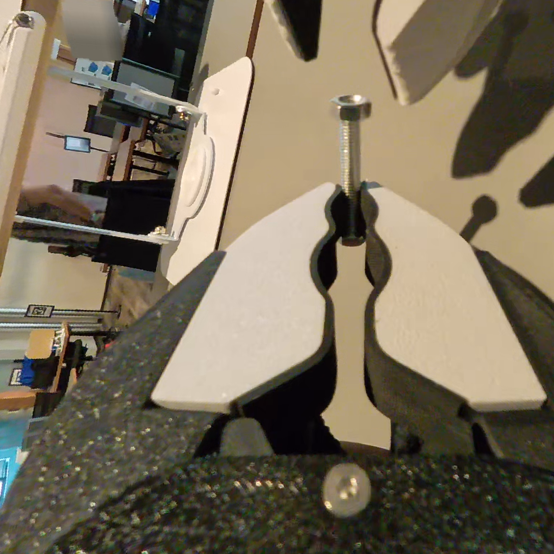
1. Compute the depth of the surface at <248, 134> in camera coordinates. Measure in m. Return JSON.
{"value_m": 0.326}
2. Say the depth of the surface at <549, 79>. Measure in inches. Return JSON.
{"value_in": 4.3}
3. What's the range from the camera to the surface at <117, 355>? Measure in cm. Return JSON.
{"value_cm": 8.0}
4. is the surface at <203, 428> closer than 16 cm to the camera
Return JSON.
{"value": true}
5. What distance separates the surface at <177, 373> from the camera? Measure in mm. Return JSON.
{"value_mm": 76}
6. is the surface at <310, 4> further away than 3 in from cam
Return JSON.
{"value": true}
